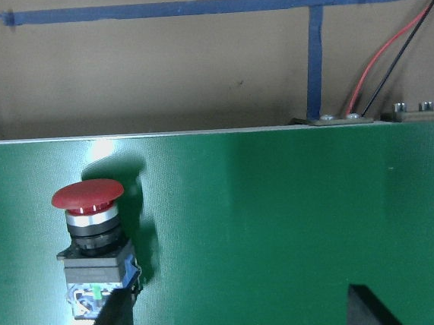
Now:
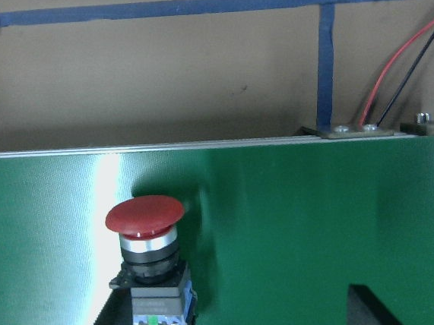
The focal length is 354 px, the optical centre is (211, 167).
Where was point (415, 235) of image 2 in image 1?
[393, 212]
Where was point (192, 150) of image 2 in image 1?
[193, 136]
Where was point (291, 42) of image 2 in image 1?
[283, 41]
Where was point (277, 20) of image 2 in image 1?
[271, 20]
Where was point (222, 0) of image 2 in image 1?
[220, 2]
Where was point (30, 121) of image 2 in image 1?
[41, 113]
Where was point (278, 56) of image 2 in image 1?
[272, 53]
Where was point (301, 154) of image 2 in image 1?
[291, 139]
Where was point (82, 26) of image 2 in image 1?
[91, 25]
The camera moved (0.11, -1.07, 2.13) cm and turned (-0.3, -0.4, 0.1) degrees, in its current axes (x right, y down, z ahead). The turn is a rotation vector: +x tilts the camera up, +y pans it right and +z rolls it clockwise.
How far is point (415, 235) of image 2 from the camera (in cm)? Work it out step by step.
Same point in image 1: (393, 212)
Lens distortion: small
With the camera's turn undone = (393, 212) rotated by (0.3, 0.4, -0.1) degrees = (396, 210)
Parallax in y = 210 - 235 = -25 px
Pixels from centre = 210 - 167 = 43 px
Depth = (focal length * move down - pixels from centre * move ahead) / parallax = (354 * (-1.07) - 43 * 2.13) / (-25) = (-378.78 - 91.59) / (-25) = -470.37 / (-25) = 18.8 cm
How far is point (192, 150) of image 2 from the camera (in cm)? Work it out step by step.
Same point in image 1: (193, 136)
Lens distortion: small
With the camera's turn undone = (193, 136) rotated by (0.3, 0.4, -0.1) degrees = (195, 134)
Parallax in y = 134 - 150 = -16 px
Pixels from centre = 134 - 167 = -33 px
Depth = (focal length * move down - pixels from centre * move ahead) / parallax = (354 * (-1.07) - (-33) * 2.13) / (-16) = (-378.78 - (-70.29)) / (-16) = -308.49 / (-16) = 19.3 cm
